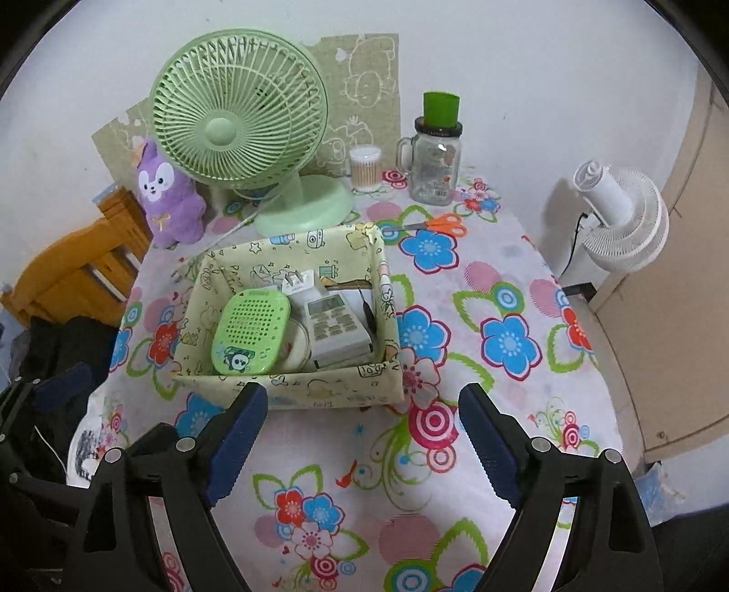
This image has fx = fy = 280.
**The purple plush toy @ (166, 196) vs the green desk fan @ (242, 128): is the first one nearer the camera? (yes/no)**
no

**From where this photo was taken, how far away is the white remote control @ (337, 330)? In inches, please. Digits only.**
8.5

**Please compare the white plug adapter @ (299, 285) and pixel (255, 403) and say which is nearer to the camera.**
pixel (255, 403)

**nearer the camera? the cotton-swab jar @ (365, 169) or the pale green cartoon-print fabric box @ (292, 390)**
pale green cartoon-print fabric box

